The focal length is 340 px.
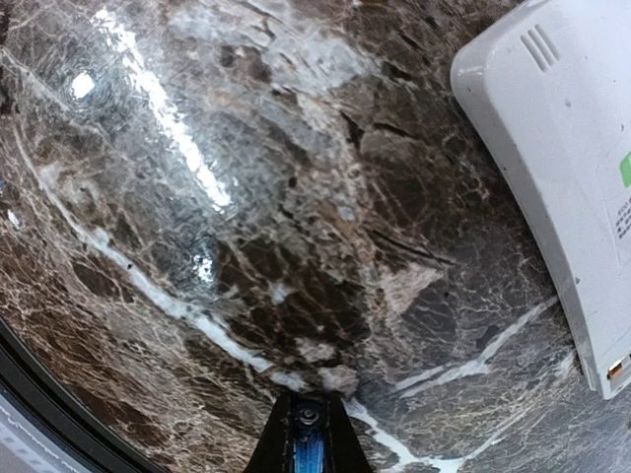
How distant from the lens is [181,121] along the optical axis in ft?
0.203

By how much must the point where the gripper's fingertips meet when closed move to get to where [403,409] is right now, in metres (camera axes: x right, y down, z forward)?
(0.031, 0.003, 0.002)

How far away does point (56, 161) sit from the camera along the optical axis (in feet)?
0.211

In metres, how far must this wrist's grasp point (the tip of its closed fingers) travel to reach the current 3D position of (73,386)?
0.087

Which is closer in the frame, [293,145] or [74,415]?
[293,145]

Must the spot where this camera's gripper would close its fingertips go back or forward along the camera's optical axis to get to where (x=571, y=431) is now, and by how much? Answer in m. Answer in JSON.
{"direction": "forward", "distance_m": 0.020}

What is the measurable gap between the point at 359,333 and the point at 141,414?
84 millimetres

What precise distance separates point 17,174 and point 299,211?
0.075 meters

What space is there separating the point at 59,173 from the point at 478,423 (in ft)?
0.506

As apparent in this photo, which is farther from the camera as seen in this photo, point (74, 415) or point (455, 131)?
point (74, 415)

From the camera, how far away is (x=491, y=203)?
6.8cm

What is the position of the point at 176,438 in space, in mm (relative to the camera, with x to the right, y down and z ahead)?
(-48, 75, 105)

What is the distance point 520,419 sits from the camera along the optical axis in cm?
10.3

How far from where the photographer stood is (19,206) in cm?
6.9

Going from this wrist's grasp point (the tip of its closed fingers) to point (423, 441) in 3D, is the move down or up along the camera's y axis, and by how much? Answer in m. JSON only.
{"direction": "down", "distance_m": 0.024}

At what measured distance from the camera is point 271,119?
6.2 centimetres

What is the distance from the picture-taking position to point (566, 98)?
0.042 m

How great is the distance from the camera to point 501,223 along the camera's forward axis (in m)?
0.070

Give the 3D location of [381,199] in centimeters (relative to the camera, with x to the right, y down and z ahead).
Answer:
(1.5, -0.8, 6.8)

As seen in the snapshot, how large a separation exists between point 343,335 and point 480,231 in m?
0.042

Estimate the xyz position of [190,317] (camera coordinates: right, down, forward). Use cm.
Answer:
(-2.9, 2.0, 8.1)

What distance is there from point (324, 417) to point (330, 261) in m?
0.049

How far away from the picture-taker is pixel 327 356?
86 millimetres

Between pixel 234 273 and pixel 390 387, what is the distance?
2.25 inches

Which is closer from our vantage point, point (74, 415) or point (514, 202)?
point (514, 202)
